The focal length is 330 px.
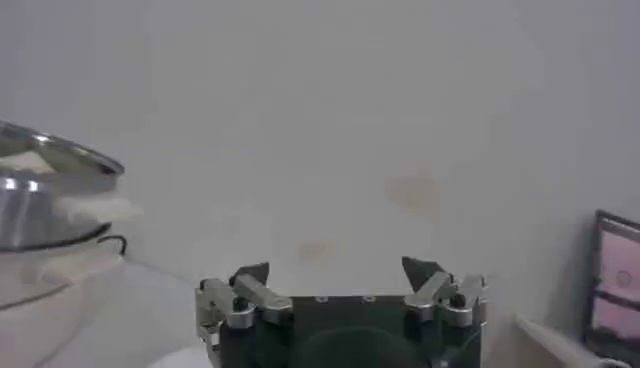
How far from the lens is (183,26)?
644 millimetres

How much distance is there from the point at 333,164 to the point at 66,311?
17.66 inches

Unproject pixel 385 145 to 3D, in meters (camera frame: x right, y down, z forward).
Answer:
(0.117, -0.086, 0.631)

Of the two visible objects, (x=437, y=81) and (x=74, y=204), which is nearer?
(x=74, y=204)

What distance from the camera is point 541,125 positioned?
0.624m

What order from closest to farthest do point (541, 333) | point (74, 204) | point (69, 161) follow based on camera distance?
point (74, 204), point (69, 161), point (541, 333)

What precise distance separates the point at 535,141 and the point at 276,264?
0.553 metres

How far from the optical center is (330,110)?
630mm

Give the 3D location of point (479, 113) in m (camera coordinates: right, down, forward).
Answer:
(0.294, -0.146, 0.624)

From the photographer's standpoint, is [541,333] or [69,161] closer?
[69,161]

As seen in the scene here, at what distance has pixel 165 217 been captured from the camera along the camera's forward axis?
65.5 cm

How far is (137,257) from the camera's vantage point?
2.157 feet

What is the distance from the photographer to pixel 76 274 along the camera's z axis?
0.318 meters

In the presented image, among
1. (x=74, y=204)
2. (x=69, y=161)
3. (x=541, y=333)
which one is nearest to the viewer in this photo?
(x=74, y=204)

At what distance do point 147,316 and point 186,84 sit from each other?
16.86 inches

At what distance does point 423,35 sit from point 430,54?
37 millimetres

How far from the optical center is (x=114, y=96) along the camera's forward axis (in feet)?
2.182

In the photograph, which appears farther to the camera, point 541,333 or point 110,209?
point 541,333

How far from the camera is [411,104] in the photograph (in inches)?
24.59

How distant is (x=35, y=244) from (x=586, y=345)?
821 mm

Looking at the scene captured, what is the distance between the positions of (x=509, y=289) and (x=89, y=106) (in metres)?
0.922

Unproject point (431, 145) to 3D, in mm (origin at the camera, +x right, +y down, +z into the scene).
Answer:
(204, -86, 630)

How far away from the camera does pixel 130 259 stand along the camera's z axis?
65.8cm
